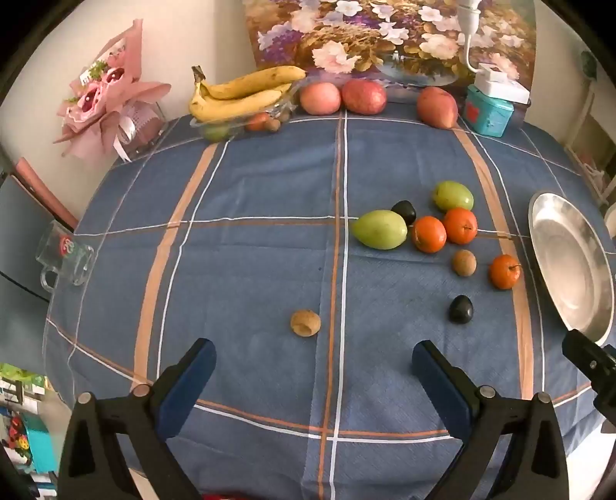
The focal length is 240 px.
Sorting detections by x descending, would the teal box at pixel 484,117 come before or after an object sitting exactly at the image centre?
before
Which side should I shove the dark fruit at pixel 461,309 from, left or right, so it slides out of the frame across the closer side edge?
left
